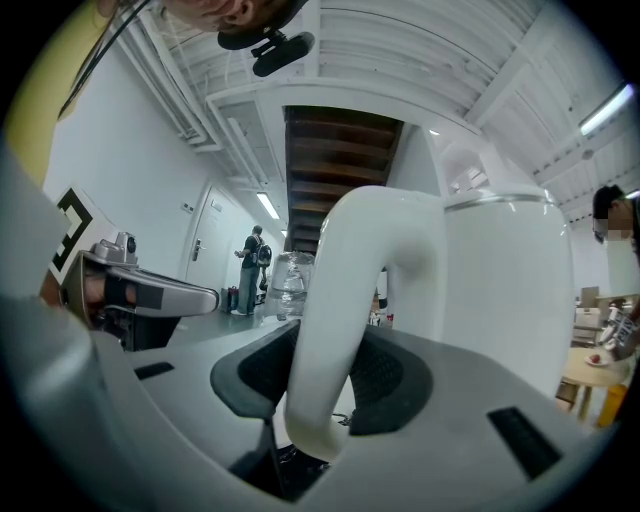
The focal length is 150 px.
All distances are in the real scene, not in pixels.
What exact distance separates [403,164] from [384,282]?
4.447 feet

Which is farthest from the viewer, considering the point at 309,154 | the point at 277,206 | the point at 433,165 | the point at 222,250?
the point at 277,206

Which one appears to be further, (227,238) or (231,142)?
(227,238)

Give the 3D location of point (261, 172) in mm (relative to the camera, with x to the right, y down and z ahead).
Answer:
(-953, -1280, 2144)

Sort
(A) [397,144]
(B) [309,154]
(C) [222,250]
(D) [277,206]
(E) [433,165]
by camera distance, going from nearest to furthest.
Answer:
(E) [433,165], (A) [397,144], (B) [309,154], (C) [222,250], (D) [277,206]

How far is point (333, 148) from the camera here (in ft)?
4.950

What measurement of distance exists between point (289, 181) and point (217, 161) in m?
1.425

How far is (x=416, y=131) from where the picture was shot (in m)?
1.161

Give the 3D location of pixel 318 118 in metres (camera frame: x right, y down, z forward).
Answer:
(-0.035, -1.452, 1.315)

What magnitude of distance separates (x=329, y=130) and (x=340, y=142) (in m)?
0.188

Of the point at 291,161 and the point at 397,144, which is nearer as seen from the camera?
the point at 397,144

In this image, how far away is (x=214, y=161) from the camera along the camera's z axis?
1932 mm

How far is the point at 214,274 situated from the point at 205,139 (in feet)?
7.035

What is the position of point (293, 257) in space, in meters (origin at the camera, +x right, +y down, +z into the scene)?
(-0.311, 0.047, 1.648)

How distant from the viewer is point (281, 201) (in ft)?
11.380

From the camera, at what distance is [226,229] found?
8.539 ft

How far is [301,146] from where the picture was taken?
1511mm

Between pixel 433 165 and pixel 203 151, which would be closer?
pixel 433 165

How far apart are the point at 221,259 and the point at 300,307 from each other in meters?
2.015

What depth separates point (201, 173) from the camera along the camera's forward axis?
175.2 cm

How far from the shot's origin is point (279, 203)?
11.823 ft

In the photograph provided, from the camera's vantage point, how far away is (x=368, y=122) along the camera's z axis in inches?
51.55

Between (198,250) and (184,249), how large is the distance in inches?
10.60
